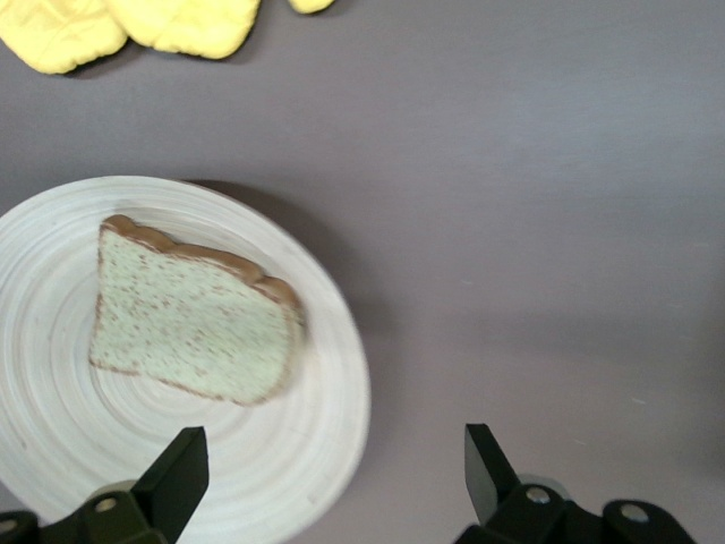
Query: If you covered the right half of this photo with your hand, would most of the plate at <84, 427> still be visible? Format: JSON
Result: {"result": "yes"}
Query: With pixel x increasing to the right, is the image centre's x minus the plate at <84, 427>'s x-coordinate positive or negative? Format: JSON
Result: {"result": "positive"}
